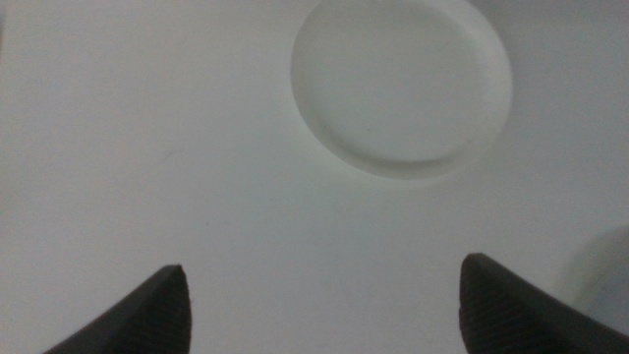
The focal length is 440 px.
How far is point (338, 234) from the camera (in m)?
0.346
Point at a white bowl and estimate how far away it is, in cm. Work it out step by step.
Location: (402, 88)
Edges: (293, 89), (485, 89)
Size in the image = 485 - 293 = 192 px
Real size: about 16.2 cm
Distance = focal length * real size / size in the image = 440 * 16.2 / 192 = 37.1 cm
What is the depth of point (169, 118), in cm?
36.4
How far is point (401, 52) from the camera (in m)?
0.383
